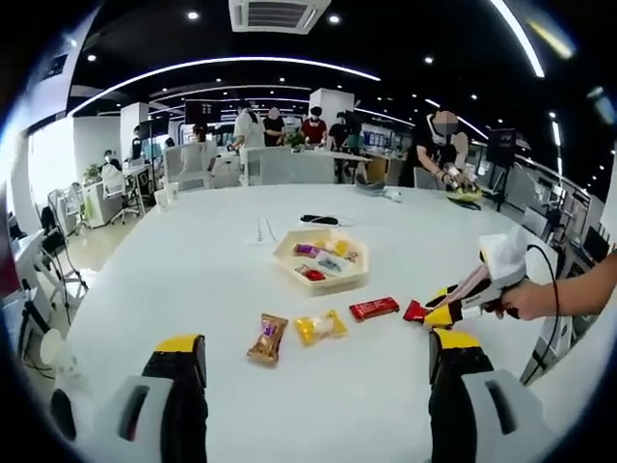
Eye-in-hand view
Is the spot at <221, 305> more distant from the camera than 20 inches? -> no
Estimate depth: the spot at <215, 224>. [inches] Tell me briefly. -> Close to 23.5 inches.
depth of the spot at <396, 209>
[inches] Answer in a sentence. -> The spot at <396, 209> sits about 33.5 inches away.
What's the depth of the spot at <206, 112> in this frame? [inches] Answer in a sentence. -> That's 82.4 inches.
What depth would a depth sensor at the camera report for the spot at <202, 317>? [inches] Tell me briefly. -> About 11.3 inches.
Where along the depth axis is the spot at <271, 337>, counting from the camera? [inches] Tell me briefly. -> 10.0 inches from the camera.
